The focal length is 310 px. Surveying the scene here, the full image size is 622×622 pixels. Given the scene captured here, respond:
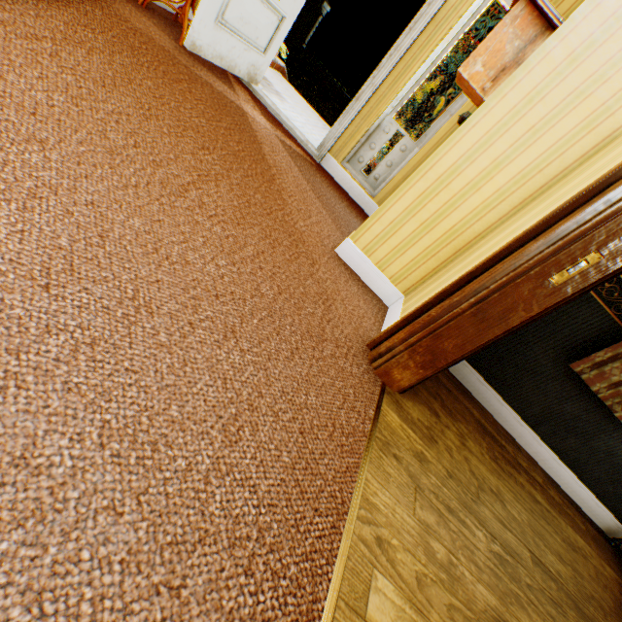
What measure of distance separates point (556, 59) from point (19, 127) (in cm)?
264

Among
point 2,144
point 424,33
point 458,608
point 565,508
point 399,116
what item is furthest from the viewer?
point 399,116

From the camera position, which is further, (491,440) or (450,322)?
(491,440)

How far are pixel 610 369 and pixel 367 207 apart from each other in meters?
2.86

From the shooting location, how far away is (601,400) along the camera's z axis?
2.37 meters

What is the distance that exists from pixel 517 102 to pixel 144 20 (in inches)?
130

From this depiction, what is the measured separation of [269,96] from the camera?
170 inches

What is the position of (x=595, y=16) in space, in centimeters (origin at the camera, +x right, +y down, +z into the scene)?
(146, -152, 160)

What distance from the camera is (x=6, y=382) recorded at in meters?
0.77

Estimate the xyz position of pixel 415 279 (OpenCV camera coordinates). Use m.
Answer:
(0.83, -0.25, 2.48)

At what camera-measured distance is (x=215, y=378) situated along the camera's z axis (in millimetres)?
1150

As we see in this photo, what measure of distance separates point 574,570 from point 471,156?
2810 millimetres

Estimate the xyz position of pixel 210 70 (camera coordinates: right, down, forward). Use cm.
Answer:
(-107, -255, 329)

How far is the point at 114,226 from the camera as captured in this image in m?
1.26

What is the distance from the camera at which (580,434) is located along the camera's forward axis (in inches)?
99.8

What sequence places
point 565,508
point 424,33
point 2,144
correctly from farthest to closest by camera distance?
1. point 424,33
2. point 565,508
3. point 2,144

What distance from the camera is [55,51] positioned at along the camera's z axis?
5.58ft

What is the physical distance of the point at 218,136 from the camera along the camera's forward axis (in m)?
2.43

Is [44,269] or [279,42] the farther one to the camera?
[279,42]

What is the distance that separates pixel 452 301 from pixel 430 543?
44.0 inches

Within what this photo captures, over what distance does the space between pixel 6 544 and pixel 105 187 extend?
1279mm

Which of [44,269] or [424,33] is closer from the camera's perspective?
[44,269]

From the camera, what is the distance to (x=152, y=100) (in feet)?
6.83
